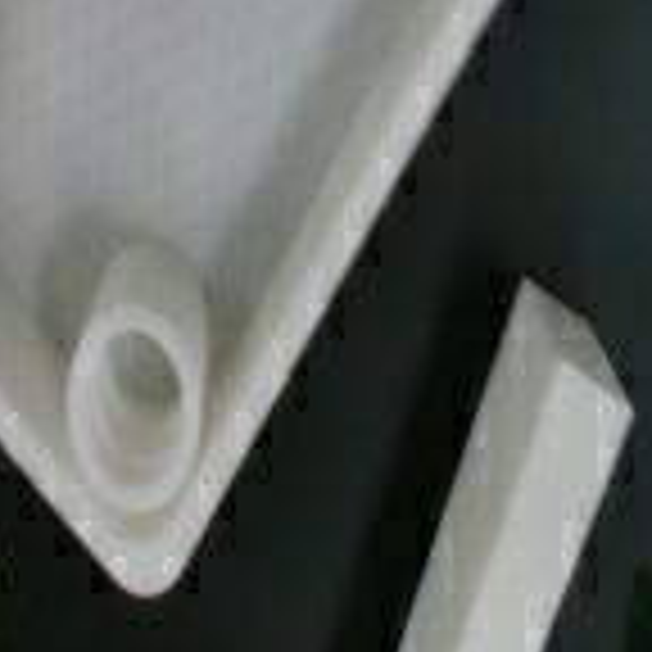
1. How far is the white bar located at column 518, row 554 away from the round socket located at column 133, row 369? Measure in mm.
109 mm
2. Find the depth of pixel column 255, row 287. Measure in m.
0.200 m
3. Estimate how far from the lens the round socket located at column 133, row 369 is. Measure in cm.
20.4 cm
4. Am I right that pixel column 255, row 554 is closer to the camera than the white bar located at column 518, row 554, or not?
no
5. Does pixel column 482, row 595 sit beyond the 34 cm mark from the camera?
no
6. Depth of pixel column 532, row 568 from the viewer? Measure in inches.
7.6 in
